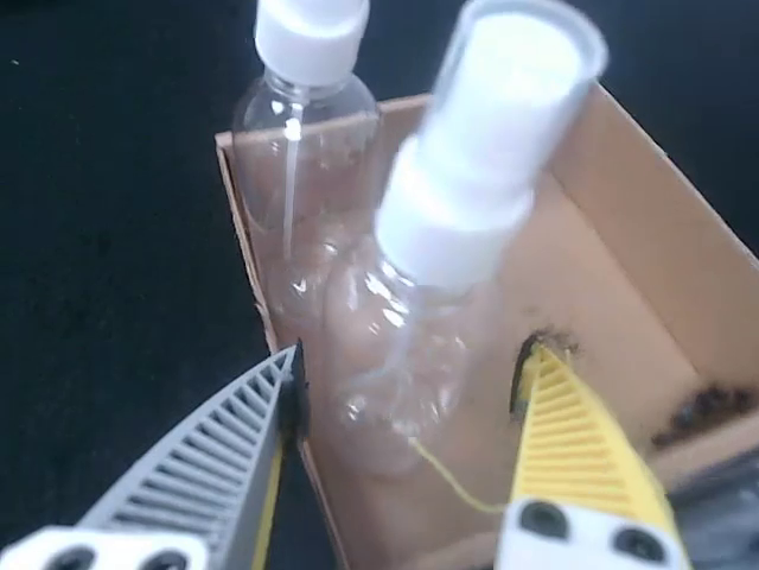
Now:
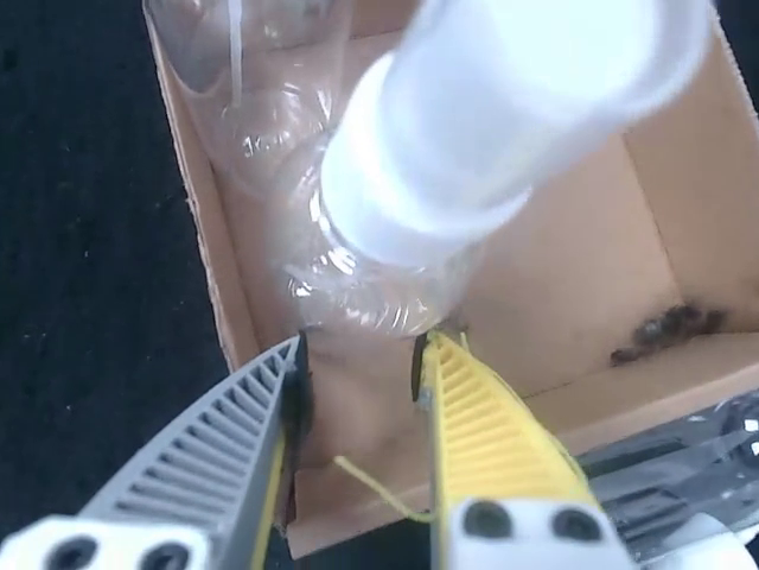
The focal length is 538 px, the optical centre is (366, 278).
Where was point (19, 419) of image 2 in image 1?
hidden
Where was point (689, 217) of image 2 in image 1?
[694, 308]
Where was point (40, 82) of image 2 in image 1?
[124, 242]
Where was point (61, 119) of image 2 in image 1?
[139, 269]
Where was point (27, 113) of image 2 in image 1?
[112, 266]
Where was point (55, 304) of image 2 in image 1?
[122, 422]
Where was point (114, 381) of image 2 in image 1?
hidden
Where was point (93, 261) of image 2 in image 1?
[159, 382]
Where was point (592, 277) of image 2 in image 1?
[618, 371]
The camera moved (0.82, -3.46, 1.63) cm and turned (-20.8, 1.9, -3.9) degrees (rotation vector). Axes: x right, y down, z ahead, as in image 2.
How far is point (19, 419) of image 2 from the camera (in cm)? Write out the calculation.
Match in image 1: hidden, so can't triangulate
Depth by eye: about 16.9 cm
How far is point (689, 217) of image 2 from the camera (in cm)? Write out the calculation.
Match in image 1: (694, 308)
Lens distortion: small
Without the rotation = (694, 308) rotated by (20.8, -1.9, 3.9) degrees = (686, 132)
Disparity in y = 132 - 217 = -85 px
Pixels from centre = 132 - 278 = -146 px
Depth = (focal length * move down - pixels from centre * move ahead) / disparity = (538 * (-3.46) - (-146) * 1.63) / (-85) = (-1861.48 - (-237.98)) / (-85) = -1623.5 / (-85) = 19.1 cm
